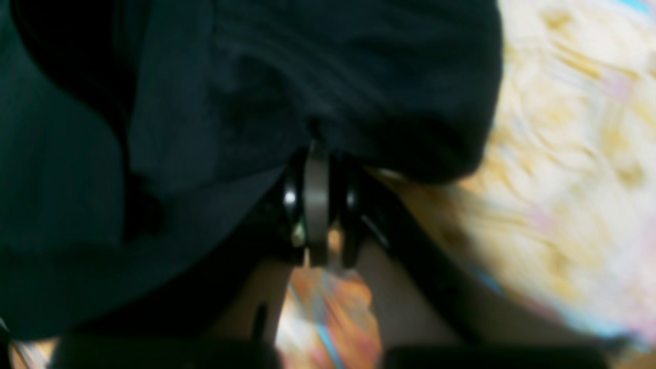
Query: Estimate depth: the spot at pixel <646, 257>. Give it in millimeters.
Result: That's 82 mm.
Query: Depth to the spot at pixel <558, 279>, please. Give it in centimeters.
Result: 9.3 cm from the camera.
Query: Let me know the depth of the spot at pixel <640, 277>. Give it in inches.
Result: Looks like 3.3 in.
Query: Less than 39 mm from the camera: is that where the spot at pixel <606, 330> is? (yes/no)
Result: no
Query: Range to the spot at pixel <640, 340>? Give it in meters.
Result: Close to 0.087 m.
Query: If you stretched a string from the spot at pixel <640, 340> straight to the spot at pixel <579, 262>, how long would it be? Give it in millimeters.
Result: Looks like 31 mm.
